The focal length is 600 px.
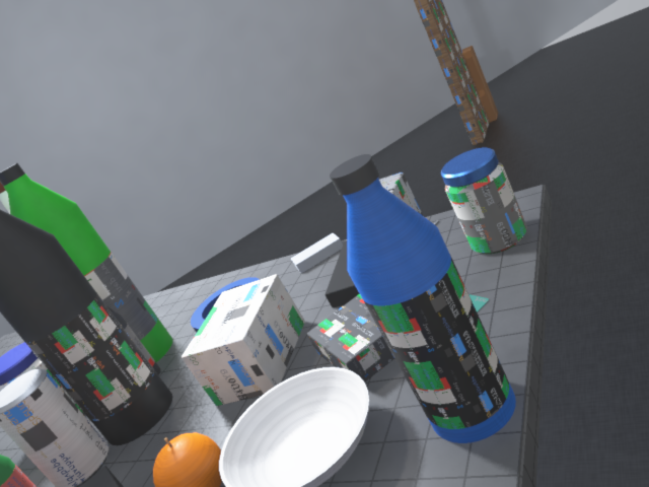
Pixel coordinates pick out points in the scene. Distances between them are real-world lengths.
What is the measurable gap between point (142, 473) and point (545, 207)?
1.731 feet

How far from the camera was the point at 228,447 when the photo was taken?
522 millimetres

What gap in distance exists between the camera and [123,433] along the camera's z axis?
2.184 ft

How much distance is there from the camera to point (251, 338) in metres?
0.606

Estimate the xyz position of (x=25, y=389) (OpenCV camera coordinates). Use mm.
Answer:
(-304, 149, 609)

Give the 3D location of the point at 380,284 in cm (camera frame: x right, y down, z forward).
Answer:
(3.7, 2.7, 38.8)

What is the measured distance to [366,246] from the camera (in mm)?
388

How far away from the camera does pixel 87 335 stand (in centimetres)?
62.9

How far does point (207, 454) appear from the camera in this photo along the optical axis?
50.9 centimetres

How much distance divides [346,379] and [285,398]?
67 millimetres

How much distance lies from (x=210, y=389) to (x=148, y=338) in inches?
8.38

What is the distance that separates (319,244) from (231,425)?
1.075 ft

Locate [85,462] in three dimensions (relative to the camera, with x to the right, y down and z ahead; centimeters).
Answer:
(-25.5, 23.3, 63.7)

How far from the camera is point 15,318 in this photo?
0.607 metres

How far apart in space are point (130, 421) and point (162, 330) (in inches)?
7.62

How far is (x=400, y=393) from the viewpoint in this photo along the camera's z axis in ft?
1.722

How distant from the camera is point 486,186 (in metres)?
0.608

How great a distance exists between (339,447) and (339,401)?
0.162 ft
